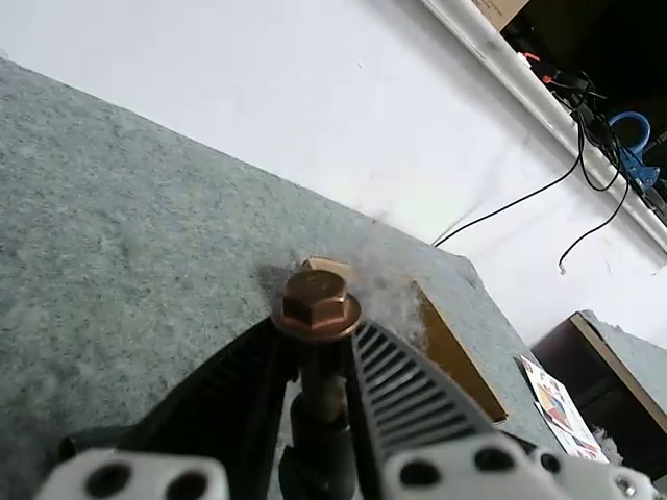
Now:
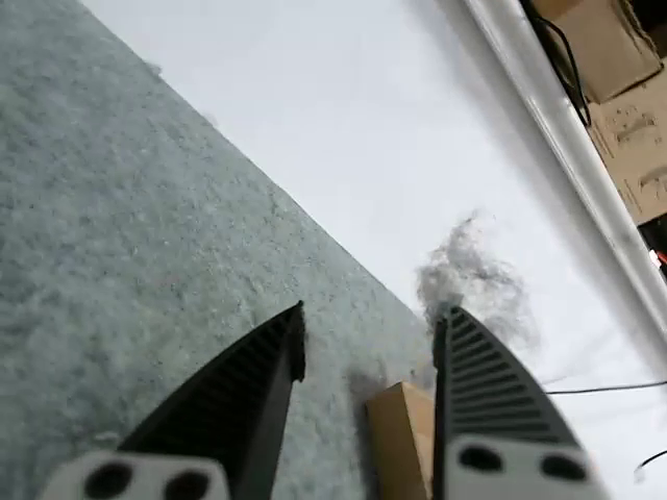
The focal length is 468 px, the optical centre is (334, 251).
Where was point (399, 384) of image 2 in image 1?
[307, 261]
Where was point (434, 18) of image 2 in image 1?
out of view
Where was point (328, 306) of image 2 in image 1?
[215, 213]
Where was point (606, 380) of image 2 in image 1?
[514, 194]
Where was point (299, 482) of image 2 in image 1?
hidden
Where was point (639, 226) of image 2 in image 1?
[500, 31]
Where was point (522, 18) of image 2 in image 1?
out of view
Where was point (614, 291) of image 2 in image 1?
[496, 105]
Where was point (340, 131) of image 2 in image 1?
[154, 15]
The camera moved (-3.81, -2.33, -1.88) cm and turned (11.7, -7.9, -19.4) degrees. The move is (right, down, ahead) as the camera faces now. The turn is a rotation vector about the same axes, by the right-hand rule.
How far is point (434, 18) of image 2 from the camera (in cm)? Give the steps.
In image 1: out of view, so can't triangulate
Estimated depth ≈ 38.0 cm
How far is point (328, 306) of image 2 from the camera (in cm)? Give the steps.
In image 1: (215, 213)
Lens distortion: small
With the camera's turn undone = (215, 213) rotated by (-11.7, 7.9, 19.4) degrees = (284, 281)
Parallax in x = 284 - 328 = -44 px
Pixels from centre = 284 - 334 = -50 px
Depth = (focal length * move right - pixels from centre * move ahead) / parallax = (468 * (-3.81) - (-50) * (-1.88)) / (-44) = (-1783.08 - 94) / (-44) = -1877.08 / (-44) = 42.7 cm
